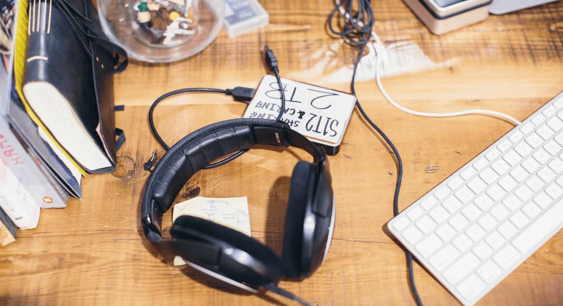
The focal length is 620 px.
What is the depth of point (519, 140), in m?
0.66
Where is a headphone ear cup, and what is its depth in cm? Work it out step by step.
Location: (296, 218)
Edges: (290, 277), (302, 161)
Size in pixels = √((302 - 290)² + (277 - 161)²) = 117 px
Physical size ≈ 10.8 cm
Distance from the camera = focal length · physical size / size in pixels = 620 · 10.8 / 117 = 57.2 cm
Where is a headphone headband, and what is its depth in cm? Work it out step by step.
Location: (207, 153)
Edges: (143, 195), (286, 123)
Size in pixels = √((286 - 143)² + (195 - 123)²) = 160 px
Physical size ≈ 16.5 cm
Distance from the camera = focal length · physical size / size in pixels = 620 · 16.5 / 160 = 63.9 cm
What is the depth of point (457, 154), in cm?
68.8
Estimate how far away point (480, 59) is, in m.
0.76
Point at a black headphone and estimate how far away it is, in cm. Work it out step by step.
Location: (225, 240)
Edges: (146, 188), (333, 227)
Size in pixels = √((333 - 146)² + (227 - 188)²) = 191 px
Physical size ≈ 17.7 cm
Distance from the camera = focal length · physical size / size in pixels = 620 · 17.7 / 191 = 57.5 cm
